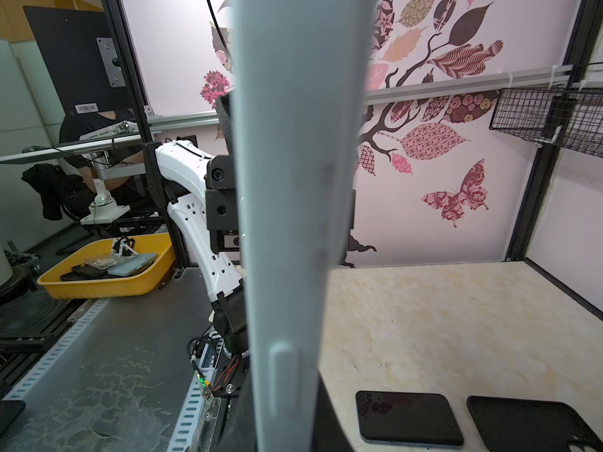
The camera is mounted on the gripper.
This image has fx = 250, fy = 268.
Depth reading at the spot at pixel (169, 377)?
That's 0.490 meters.
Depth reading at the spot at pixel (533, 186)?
That's 0.725 meters.
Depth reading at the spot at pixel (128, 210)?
That's 1.191 meters.
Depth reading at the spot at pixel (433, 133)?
That's 0.681 meters.
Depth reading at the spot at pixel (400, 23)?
That's 0.576 meters.
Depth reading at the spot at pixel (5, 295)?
That's 0.928 meters.
